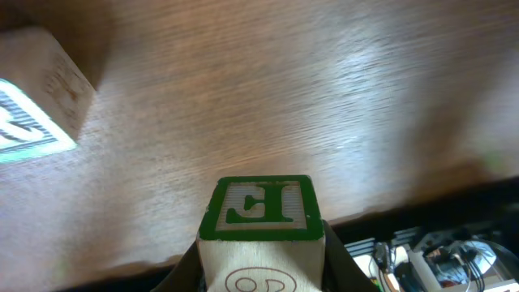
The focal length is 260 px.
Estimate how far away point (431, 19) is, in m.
0.11
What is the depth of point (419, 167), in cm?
21.3
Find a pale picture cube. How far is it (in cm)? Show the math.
Location: (47, 92)
Edge pixels: (47, 32), (47, 153)
Span in pixels = 153 - 32 = 121 px
Real span ≈ 4.2 cm
Depth = focal length * real span / span in pixels = 260 * 4.2 / 121 = 9.0 cm
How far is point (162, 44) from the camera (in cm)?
10.2
